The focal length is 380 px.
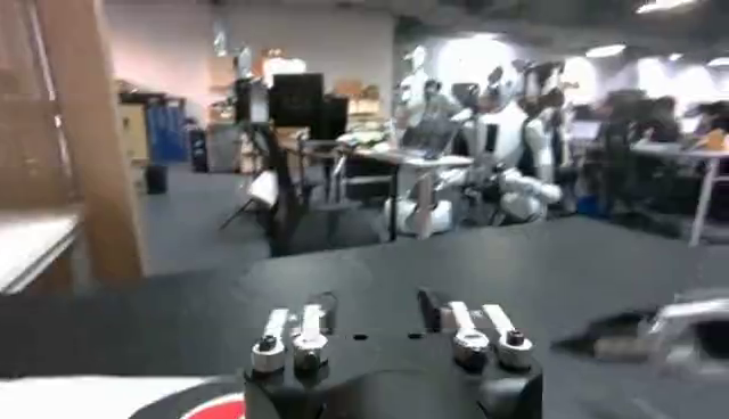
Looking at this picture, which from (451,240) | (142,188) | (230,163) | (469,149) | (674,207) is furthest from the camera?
(230,163)

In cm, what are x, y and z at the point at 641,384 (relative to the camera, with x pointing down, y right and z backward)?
(16.1, 25.8, -34.4)

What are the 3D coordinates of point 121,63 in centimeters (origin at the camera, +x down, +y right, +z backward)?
(-228.9, -375.8, -582.9)

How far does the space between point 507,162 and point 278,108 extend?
4.637 ft

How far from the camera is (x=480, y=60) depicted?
597.6 cm

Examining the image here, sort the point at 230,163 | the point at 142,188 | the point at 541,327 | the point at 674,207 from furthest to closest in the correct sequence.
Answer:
the point at 230,163, the point at 142,188, the point at 674,207, the point at 541,327

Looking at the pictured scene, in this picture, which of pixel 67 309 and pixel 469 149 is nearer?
pixel 67 309

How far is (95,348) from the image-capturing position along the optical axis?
15.87 inches

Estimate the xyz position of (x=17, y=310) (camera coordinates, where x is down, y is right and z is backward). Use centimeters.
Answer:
(12.9, -44.1, -48.0)

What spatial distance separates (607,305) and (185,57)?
6.917 metres

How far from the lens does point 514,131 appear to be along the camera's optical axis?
1.976 m

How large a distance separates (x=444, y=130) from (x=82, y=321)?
1894 millimetres

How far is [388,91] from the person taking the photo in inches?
254.91

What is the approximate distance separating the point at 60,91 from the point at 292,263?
0.953m

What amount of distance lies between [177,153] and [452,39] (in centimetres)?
491.9

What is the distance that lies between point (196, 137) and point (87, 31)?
218.88 inches

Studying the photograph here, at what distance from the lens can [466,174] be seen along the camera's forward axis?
2.274 m

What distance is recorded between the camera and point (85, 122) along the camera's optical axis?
99.8cm

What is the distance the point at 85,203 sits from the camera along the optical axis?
105.6 centimetres

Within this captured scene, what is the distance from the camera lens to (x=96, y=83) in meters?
0.918

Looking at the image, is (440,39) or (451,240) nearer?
(451,240)

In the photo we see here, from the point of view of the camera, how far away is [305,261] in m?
0.618

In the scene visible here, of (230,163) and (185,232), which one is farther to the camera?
(230,163)
